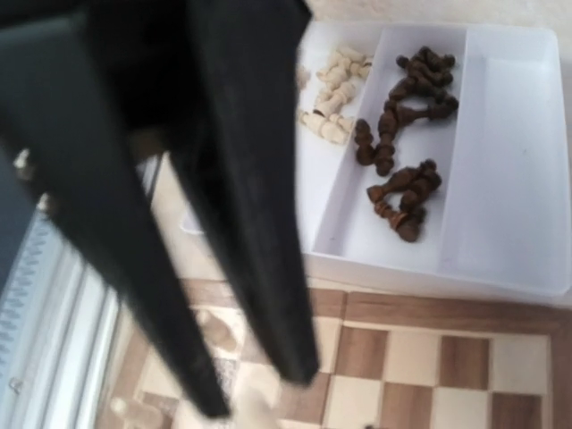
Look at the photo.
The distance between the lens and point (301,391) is 25.2 centimeters.
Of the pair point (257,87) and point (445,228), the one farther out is point (445,228).
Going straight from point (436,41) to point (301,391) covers 35.1 centimeters.
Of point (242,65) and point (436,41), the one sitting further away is point (436,41).
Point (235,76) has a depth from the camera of 8.1 centimeters.
